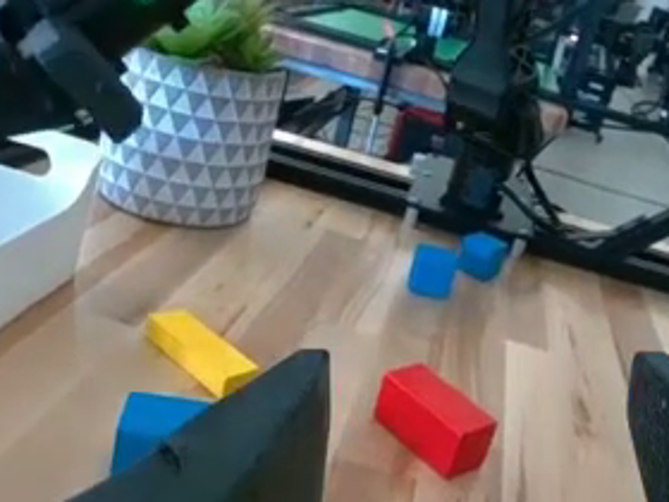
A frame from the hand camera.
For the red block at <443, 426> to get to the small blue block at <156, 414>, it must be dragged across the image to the left.
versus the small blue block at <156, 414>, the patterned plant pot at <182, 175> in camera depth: farther
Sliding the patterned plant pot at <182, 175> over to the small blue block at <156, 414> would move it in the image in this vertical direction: down.
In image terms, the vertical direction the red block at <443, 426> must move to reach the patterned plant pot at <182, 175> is up.
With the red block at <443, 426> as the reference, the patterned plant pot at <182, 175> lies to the left in the picture.
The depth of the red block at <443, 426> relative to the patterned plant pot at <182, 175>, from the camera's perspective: closer.
